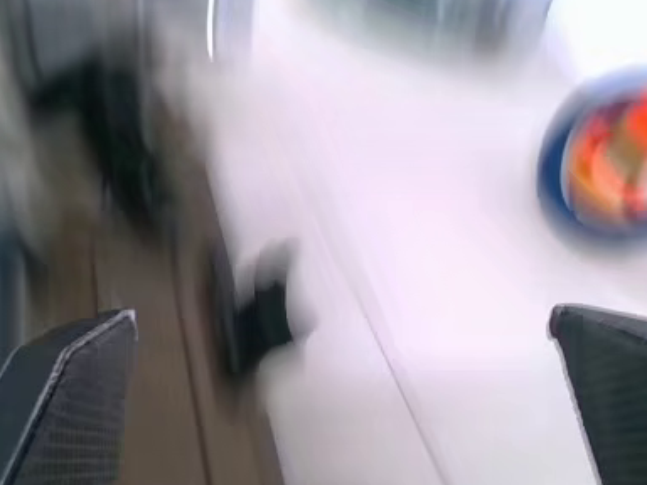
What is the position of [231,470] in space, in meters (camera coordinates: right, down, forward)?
(-0.035, 0.088, 0.248)

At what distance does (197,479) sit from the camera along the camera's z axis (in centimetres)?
23.9

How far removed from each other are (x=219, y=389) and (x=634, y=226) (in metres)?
0.351

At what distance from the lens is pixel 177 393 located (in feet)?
0.843

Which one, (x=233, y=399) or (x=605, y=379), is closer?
(x=605, y=379)

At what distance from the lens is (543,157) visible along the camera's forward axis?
500 mm

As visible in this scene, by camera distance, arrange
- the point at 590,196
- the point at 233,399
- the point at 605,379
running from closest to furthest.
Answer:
1. the point at 605,379
2. the point at 233,399
3. the point at 590,196

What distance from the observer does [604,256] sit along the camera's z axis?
0.511 meters

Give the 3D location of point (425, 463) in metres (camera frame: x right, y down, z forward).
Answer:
(0.046, 0.101, 0.303)

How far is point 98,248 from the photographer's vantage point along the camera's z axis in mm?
279

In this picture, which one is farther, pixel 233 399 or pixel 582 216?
pixel 582 216

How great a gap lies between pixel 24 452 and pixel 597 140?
0.487 m

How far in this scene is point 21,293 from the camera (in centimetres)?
24.6

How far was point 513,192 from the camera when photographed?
508 millimetres

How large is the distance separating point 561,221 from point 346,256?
0.205 metres

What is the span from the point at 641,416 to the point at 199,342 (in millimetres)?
217

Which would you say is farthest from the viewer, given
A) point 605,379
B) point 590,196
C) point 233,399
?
point 590,196

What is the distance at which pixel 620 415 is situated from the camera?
8.6 centimetres

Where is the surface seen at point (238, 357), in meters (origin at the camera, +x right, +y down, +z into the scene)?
(-0.036, 0.049, 0.279)

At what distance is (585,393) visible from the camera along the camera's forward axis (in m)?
0.096

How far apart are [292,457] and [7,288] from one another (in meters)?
0.132

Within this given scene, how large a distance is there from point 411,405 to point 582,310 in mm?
235
